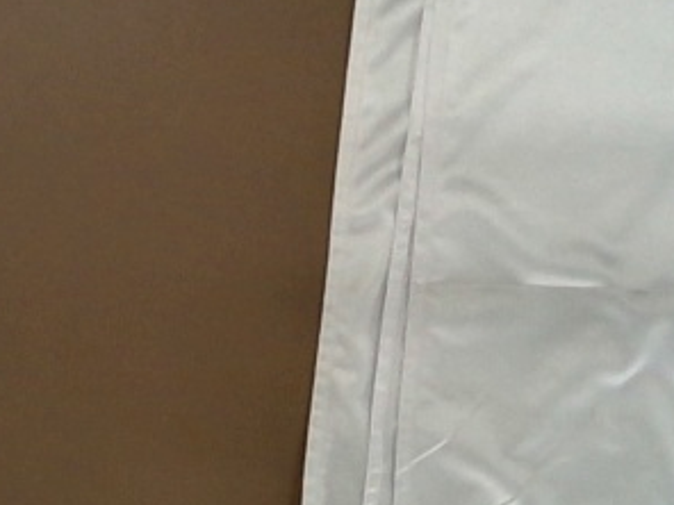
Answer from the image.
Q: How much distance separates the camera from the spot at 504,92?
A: The camera is 57.3 centimetres from the spot at 504,92.
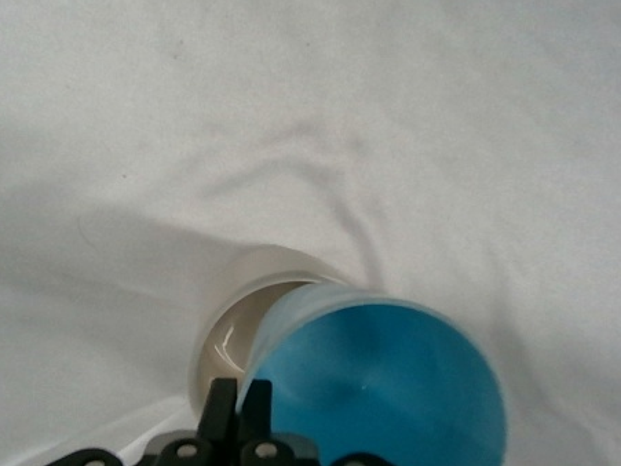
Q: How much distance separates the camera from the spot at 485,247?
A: The camera is 33.3 centimetres from the spot at 485,247.
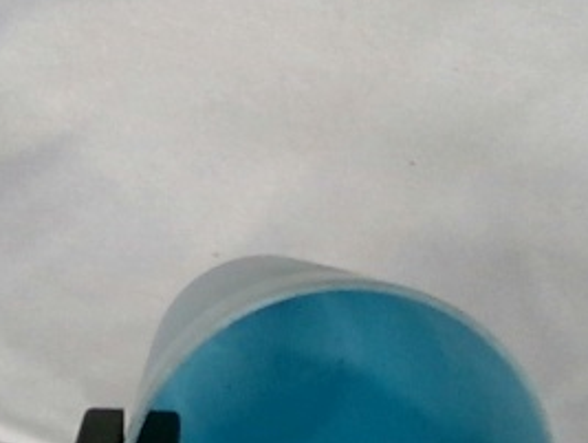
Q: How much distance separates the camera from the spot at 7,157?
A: The camera is 37.9 centimetres from the spot at 7,157.
